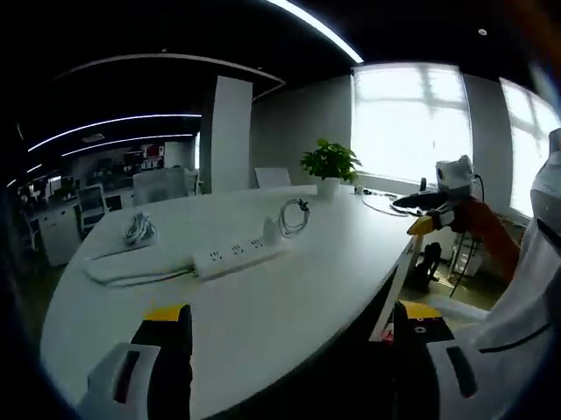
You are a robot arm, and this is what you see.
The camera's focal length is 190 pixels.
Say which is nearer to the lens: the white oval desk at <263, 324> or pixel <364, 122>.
the white oval desk at <263, 324>
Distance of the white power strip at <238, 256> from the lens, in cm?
about 33.1 centimetres
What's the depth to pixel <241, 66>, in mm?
about 2127 millimetres
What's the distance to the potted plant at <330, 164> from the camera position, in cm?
about 101.3 centimetres
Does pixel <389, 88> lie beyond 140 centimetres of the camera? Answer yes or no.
yes
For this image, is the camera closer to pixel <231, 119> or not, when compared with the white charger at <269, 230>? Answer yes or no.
no
